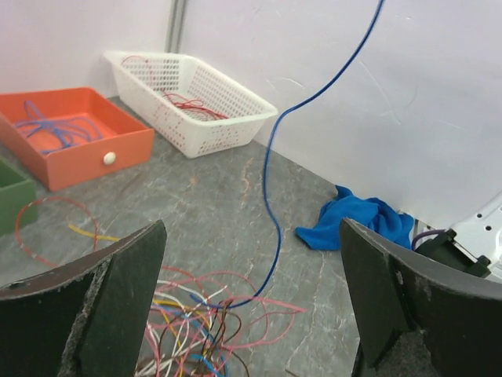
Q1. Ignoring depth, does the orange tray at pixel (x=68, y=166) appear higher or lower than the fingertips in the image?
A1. Higher

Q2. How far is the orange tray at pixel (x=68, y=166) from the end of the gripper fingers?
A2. Around 410 millimeters

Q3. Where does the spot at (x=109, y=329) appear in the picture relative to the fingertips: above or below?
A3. Below

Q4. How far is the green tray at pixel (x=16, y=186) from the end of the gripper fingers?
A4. Around 346 millimeters

